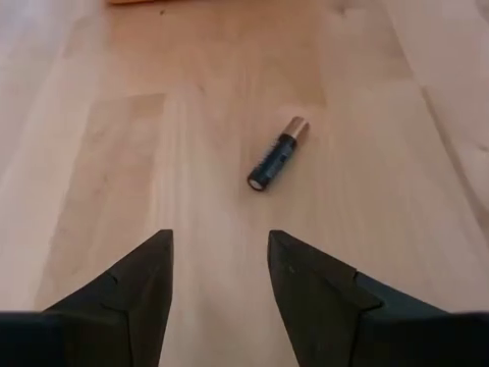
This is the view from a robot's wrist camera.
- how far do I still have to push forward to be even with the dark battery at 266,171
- 51 mm
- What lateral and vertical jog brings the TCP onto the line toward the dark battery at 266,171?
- right 22 mm, up 9 mm
